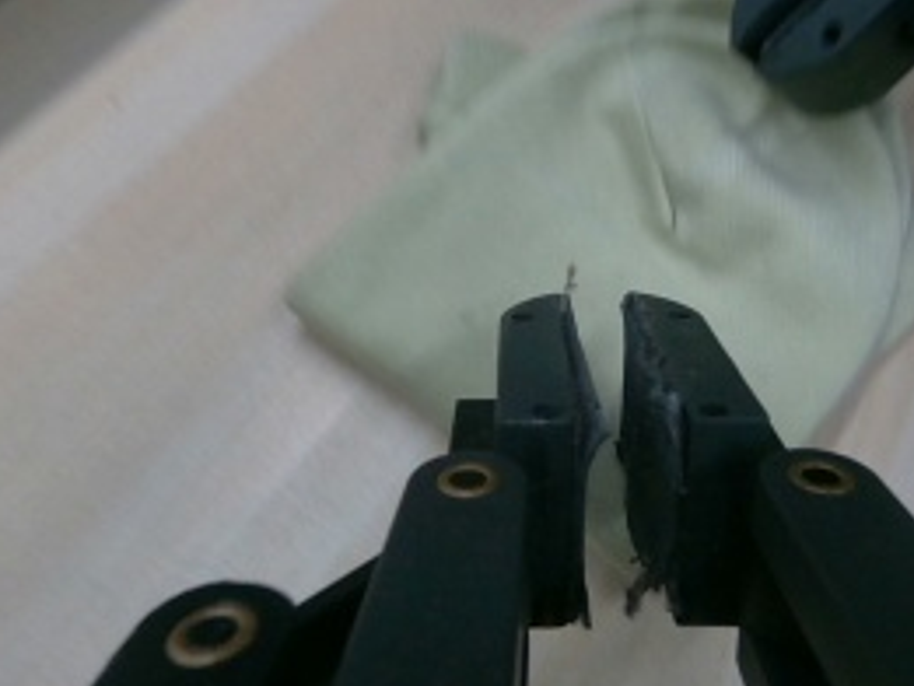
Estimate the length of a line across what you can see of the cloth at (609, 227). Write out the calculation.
Actual span ~ 9.5 cm
Edges: (431, 106), (844, 388)
Span in the image = sqrt((844 - 431)**2 + (388 - 106)**2) = 500 px
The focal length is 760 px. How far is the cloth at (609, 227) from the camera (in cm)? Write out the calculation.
Depth = focal length * actual span / span in the image = 760 * 9.5 / 500 = 14.4 cm
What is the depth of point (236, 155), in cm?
15.2
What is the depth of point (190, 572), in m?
0.119
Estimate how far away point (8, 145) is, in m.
0.150
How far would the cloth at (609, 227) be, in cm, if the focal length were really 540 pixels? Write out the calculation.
Depth = focal length * actual span / span in the image = 540 * 9.5 / 500 = 10.3 cm
